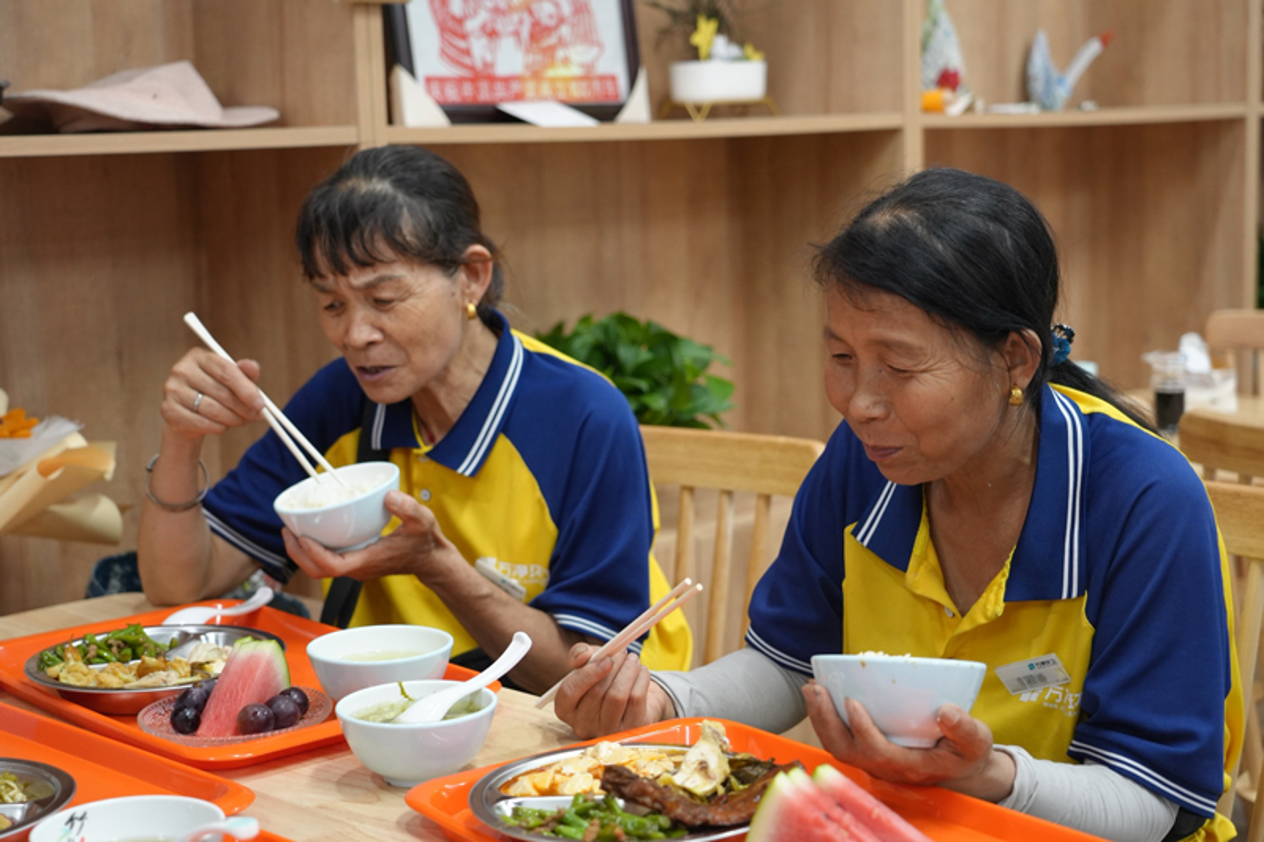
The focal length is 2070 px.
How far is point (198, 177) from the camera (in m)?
2.306
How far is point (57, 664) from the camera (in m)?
1.561
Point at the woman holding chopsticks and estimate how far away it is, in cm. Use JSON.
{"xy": [451, 439], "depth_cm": 181.7}
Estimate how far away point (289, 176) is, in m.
2.165
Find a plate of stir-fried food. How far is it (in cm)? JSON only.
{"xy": [133, 662], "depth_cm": 159.0}
